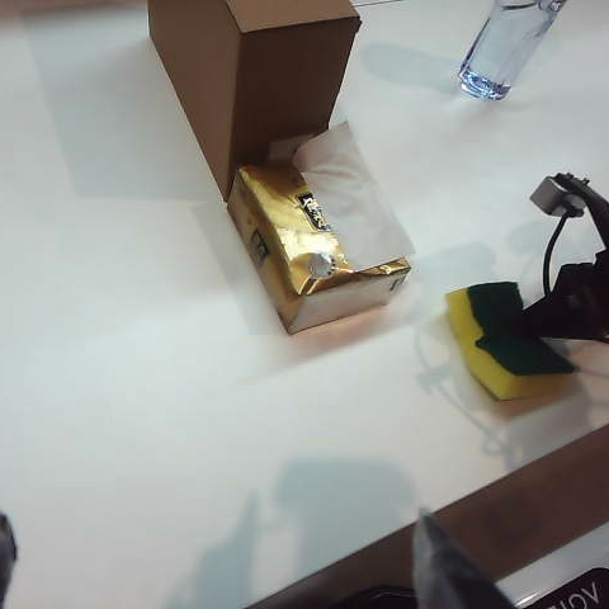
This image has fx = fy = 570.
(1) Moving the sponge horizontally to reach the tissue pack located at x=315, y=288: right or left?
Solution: left
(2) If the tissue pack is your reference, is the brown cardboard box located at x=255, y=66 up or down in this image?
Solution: up
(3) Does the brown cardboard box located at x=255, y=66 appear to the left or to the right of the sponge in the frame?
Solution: left
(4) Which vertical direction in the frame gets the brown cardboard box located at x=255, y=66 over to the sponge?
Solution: down
